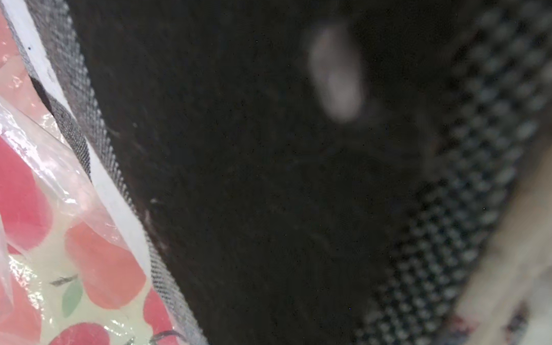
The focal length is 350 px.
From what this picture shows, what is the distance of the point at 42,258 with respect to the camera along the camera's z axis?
1.696 ft

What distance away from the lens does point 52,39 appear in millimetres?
91

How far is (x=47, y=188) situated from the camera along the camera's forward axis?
0.519 meters

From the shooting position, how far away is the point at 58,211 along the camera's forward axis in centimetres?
53.1

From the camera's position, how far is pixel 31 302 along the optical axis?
0.506 m

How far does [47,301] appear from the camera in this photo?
0.523 meters

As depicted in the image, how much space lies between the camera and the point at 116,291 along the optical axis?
1.974 feet

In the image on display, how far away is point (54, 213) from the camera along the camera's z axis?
0.527 m
